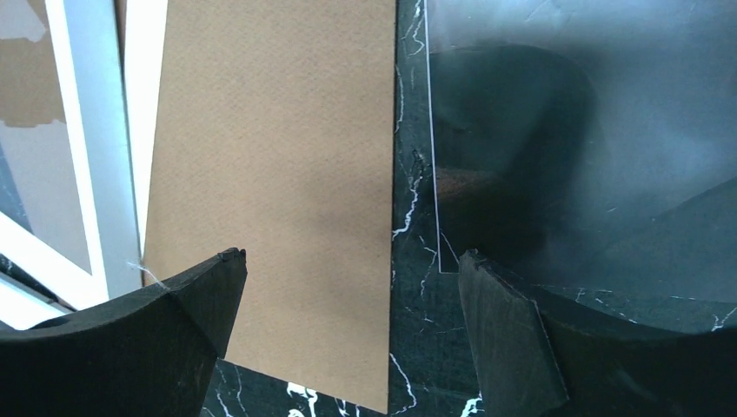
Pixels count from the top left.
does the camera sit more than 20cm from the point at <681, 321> no
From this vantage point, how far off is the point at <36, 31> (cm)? It's about 22.3cm away.
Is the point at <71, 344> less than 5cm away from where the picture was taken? no
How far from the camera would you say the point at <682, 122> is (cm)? Roughly 12.6cm from the viewpoint.
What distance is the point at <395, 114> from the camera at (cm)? I'd estimate 16.2cm.
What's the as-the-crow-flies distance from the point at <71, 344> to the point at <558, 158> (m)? My estimate is 0.153m.
